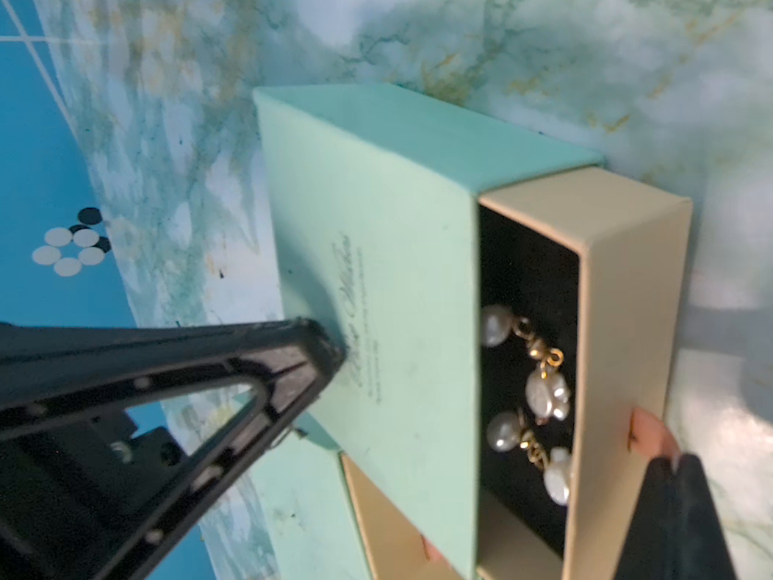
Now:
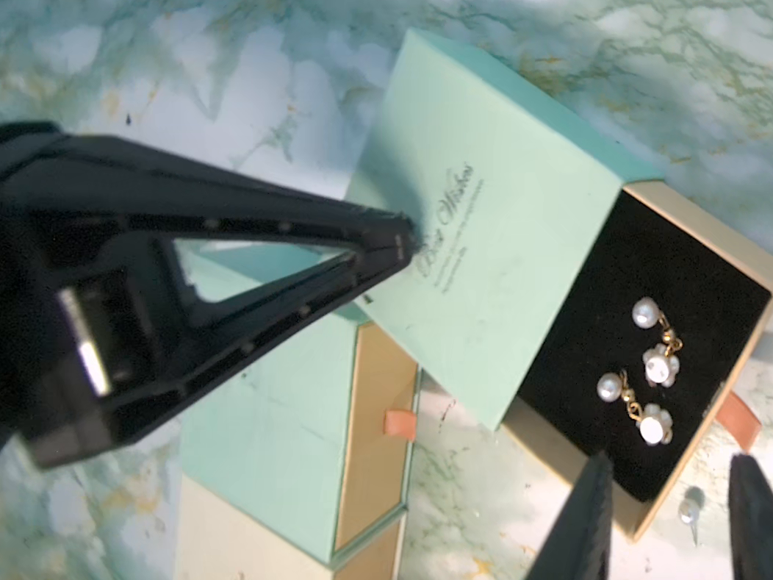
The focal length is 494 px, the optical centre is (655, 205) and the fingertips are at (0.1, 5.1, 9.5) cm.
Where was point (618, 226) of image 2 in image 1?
[520, 257]
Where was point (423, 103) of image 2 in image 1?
[293, 175]
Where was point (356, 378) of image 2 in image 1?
[360, 512]
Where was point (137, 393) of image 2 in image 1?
out of view
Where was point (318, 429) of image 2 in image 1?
[351, 572]
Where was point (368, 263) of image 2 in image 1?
[279, 391]
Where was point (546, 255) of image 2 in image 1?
[440, 327]
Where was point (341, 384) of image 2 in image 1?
[349, 521]
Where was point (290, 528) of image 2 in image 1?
out of view
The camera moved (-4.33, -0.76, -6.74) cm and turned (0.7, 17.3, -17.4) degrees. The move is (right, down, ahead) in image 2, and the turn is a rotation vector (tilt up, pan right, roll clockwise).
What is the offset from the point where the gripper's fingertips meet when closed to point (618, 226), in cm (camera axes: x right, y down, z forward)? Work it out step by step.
In image 1: (520, 257)
Lens distortion: small
Without the rotation = (520, 257) rotated by (-0.7, -17.3, 17.4) degrees = (329, 197)
Disparity in x = 329 − 618 = -289 px
Pixels from centre = 329 − 655 = -326 px
Depth = (focal length × move right − pixels from centre × move ahead) / disparity = (494 × (-4.33) − (-326) × (-6.74)) / (-289) = (-2139.02 − 2197.24) / (-289) = -4336.26 / (-289) = 15.0 cm
Right of the camera = (x − centre x) × depth / focal length = (618 − 655) × 15.0 / 494 = -1.1 cm
Down from the camera = (y − centre y) × depth / focal length = (226 − 205) × 15.0 / 494 = 0.6 cm
Offset = (right, down, depth) − fingertips = (-1.1, 0.6, 15.0) − (0.1, 5.1, 9.5) = (-1.2, -4.5, 5.5) cm
Between the fingers? no
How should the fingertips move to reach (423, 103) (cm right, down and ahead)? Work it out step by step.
In image 1: (293, 175)
Lens distortion: small
Without the rotation = (293, 175) rotated by (-0.7, -17.3, 17.4) degrees = (30, 1)
Disparity in x = 30 − 423 = -393 px
Pixels from centre = 30 − 655 = -625 px
Depth = (focal length × move right − pixels from centre × move ahead) / disparity = (494 × (-4.33) − (-625) × (-6.74)) / (-393) = (-2139.02 − 4212.5) / (-393) = -6351.52 / (-393) = 16.2 cm
Right of the camera ≈ -7.7 cm
Down from the camera ≈ -3.1 cm
Offset = (right, down, depth) − fingertips = (-7.7, -3.1, 16.2) − (0.1, 5.1, 9.5) = (-7.8, -8.2, 6.7) cm
Between the fingers? no
